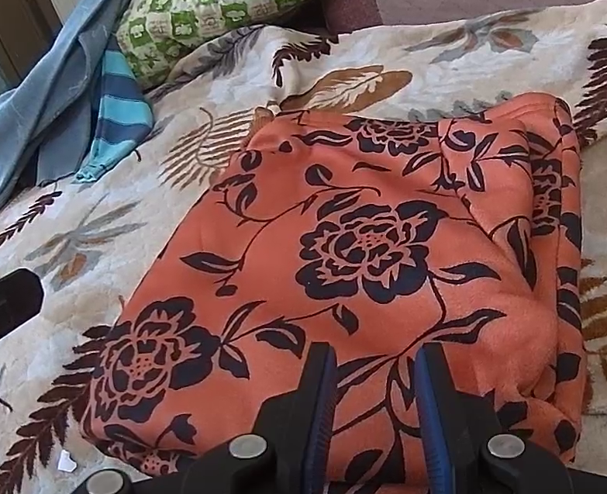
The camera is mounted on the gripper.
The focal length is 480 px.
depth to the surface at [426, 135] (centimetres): 30.0
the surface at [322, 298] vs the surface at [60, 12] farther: surface at [60, 12]
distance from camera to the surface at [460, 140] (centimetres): 27.4
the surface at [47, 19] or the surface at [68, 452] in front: surface at [68, 452]
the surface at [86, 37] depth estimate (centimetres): 61.7
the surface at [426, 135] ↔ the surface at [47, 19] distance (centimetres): 127.8
